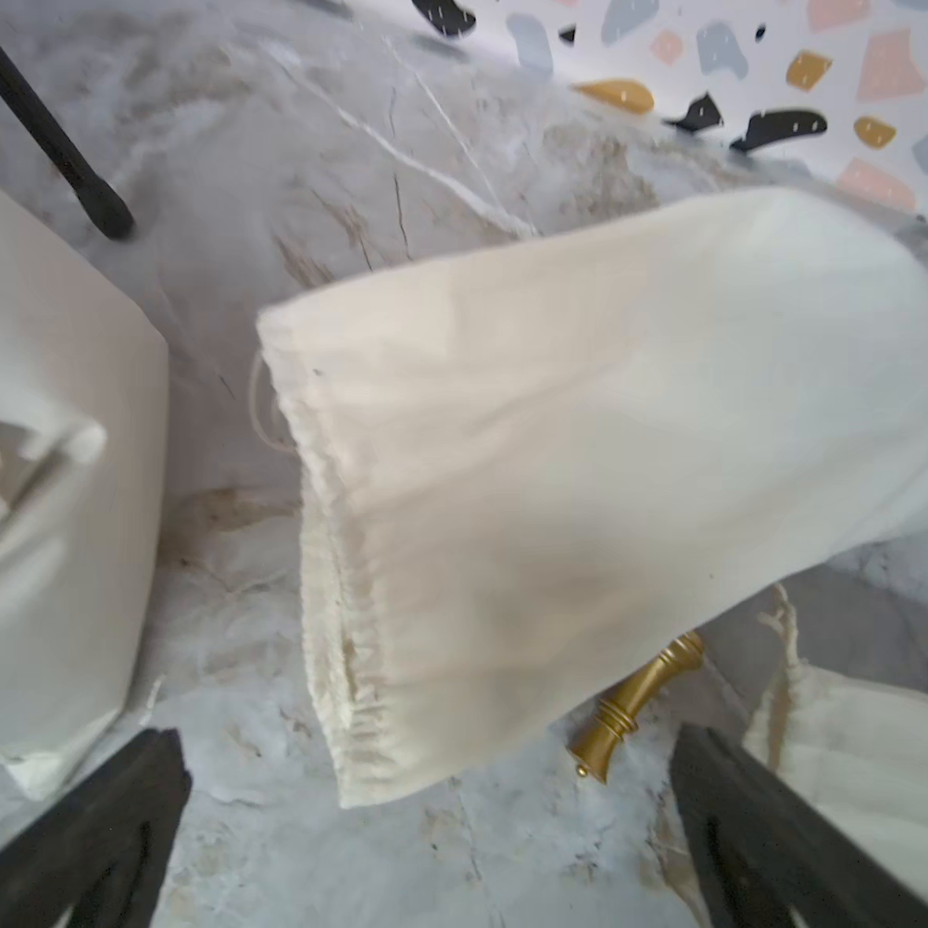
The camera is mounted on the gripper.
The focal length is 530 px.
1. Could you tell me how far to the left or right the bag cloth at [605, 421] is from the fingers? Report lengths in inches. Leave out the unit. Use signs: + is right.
+2.3
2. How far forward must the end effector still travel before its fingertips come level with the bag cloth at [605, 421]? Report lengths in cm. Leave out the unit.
10.8
